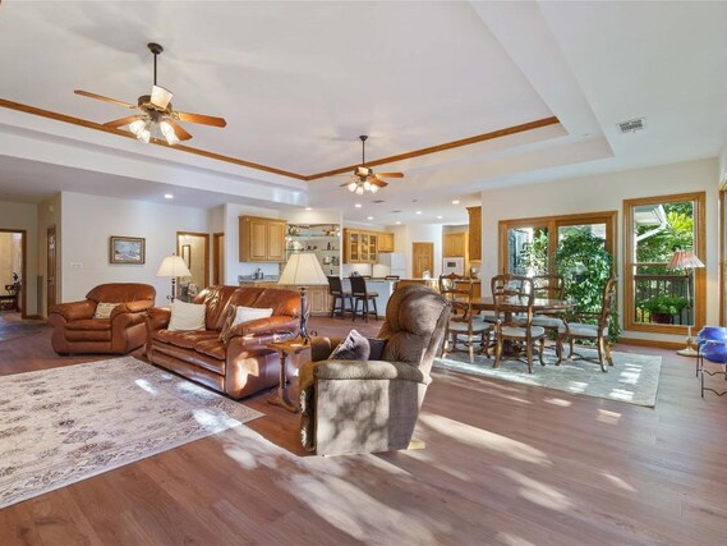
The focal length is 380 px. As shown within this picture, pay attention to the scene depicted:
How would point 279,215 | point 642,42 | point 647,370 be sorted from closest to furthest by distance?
point 642,42, point 647,370, point 279,215

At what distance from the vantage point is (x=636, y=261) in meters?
5.95

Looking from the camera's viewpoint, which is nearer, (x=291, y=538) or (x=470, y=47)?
(x=291, y=538)

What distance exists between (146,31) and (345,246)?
28.2 feet

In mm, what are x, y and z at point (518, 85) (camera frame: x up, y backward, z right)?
(1903, -3896, 1558)

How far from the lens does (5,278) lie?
1046 cm

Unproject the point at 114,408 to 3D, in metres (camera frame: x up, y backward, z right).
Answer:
(-1.11, -3.03, -2.05)

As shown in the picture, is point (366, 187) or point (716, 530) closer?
point (716, 530)

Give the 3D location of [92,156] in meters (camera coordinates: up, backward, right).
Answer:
(1.68, -5.34, -3.93)

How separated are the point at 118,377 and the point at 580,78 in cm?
512

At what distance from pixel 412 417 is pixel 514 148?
4.43 metres

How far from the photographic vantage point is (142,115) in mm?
3474

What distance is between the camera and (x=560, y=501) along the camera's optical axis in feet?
6.39

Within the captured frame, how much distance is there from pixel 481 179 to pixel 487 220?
1194 millimetres

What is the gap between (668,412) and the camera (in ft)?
10.2

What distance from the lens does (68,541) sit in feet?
5.22

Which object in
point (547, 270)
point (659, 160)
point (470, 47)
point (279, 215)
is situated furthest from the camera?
point (279, 215)

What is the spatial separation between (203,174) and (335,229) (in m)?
3.61

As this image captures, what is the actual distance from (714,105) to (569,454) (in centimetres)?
358

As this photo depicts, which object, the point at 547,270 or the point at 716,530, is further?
the point at 547,270

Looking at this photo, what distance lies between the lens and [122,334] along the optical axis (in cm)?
479

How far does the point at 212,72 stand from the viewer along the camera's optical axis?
360cm

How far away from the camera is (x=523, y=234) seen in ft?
22.7
